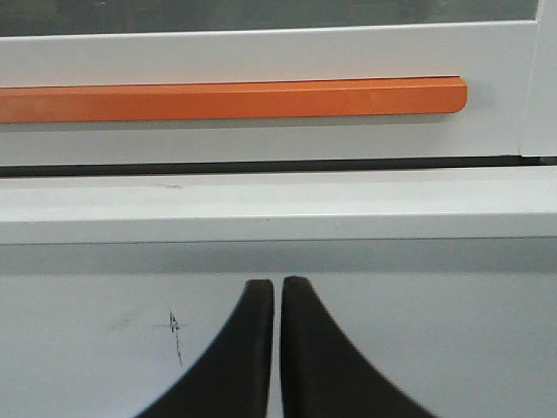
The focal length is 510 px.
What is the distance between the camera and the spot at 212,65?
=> 15.1 inches
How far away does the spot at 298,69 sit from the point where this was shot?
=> 15.2 inches
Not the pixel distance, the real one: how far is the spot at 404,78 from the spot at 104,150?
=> 9.6 inches
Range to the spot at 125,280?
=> 16.2 inches
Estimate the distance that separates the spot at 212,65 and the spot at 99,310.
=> 8.6 inches
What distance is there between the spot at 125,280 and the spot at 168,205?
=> 3.0 inches
